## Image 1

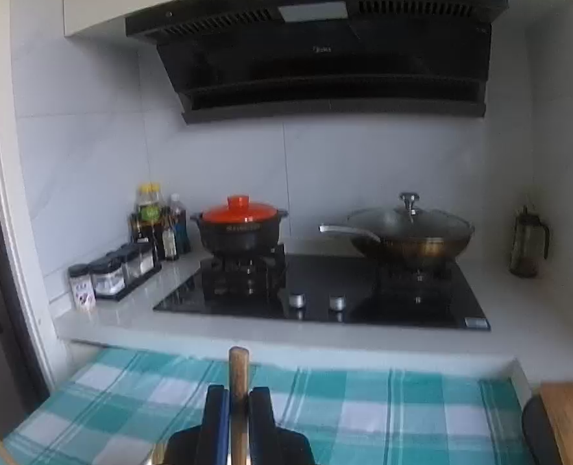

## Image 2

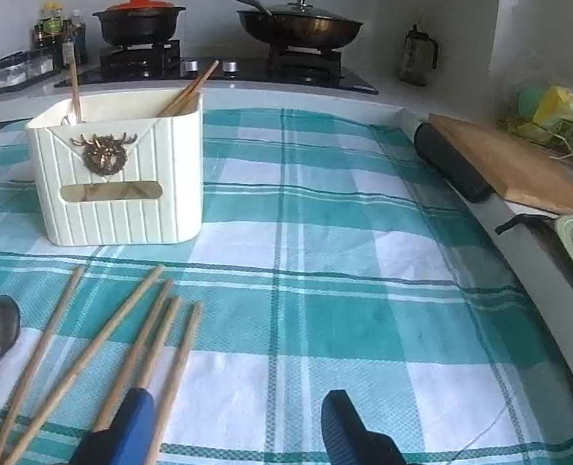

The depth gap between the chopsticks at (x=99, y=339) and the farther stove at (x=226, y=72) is 24.5 inches.
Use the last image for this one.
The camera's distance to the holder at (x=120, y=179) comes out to 12.7 inches.
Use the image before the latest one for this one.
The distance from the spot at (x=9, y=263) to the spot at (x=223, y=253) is 20.6 inches.
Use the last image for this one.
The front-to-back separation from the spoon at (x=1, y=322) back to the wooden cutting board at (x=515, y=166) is 9.3 inches.
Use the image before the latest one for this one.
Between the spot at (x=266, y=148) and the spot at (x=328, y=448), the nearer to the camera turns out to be the spot at (x=328, y=448).
